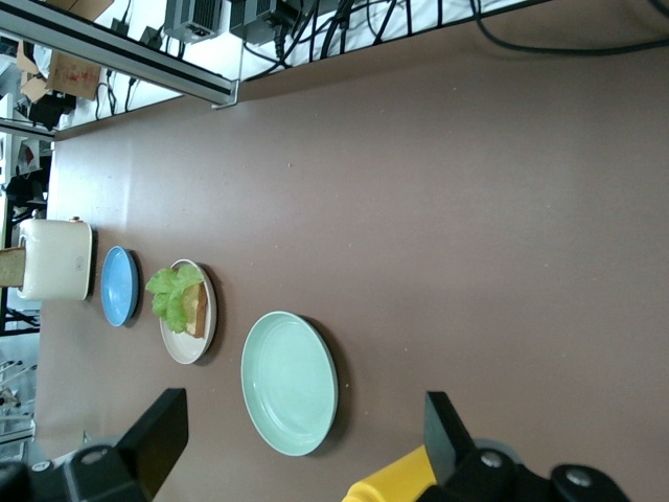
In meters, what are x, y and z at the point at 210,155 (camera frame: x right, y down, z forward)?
(-0.242, -0.187, 0.772)

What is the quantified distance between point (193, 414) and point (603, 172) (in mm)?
768

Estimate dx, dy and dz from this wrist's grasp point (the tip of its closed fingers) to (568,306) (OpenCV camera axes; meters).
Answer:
(0.216, -0.012, 0.193)

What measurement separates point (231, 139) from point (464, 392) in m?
0.566

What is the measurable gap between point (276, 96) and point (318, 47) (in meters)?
0.106

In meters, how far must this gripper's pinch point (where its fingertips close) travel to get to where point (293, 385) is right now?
0.445

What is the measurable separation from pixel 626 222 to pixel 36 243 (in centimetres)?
127.2

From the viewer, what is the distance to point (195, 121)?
814 millimetres

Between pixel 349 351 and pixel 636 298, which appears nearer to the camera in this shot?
pixel 636 298

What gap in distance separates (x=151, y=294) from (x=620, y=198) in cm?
90.1

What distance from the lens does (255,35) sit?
652 mm

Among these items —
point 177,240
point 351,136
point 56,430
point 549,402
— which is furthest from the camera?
point 56,430

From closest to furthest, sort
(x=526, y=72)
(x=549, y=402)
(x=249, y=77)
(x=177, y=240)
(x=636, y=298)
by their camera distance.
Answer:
(x=636, y=298) → (x=549, y=402) → (x=526, y=72) → (x=249, y=77) → (x=177, y=240)

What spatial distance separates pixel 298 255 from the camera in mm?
595

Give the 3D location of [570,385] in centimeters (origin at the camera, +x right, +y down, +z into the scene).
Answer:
(20.5, 11.7, 35.4)

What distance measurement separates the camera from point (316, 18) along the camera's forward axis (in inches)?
22.30

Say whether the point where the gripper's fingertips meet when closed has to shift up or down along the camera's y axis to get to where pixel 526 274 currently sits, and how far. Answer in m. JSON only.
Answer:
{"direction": "up", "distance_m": 0.039}

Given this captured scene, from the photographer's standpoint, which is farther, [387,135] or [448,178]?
[387,135]

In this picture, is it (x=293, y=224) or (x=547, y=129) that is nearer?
(x=547, y=129)

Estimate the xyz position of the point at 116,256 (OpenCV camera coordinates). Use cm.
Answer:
(-55.6, 1.0, 101.3)

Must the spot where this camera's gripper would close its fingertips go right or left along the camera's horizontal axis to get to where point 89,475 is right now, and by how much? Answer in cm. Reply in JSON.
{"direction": "left", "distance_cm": 5.0}

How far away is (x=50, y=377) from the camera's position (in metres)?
1.468

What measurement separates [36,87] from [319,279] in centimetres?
124.8

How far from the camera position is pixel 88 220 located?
124.4cm

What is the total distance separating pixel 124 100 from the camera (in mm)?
1083

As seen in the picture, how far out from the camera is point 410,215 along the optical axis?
471mm

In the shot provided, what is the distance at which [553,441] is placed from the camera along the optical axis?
0.361 m
